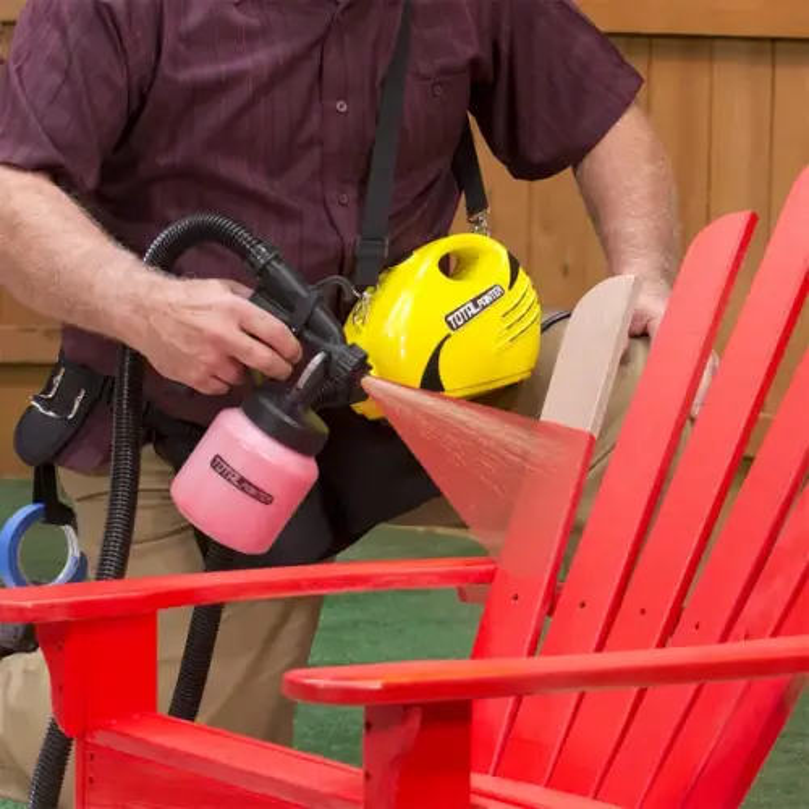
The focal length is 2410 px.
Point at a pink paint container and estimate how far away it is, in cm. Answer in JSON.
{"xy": [251, 471], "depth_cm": 193.3}
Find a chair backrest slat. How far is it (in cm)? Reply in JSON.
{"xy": [631, 486], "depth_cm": 199.5}
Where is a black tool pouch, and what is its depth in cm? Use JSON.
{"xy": [68, 421], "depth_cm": 229.4}
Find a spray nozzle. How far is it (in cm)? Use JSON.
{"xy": [311, 330], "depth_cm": 193.7}
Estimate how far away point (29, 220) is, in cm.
211.0
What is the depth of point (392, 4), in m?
2.291
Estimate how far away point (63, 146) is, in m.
2.164
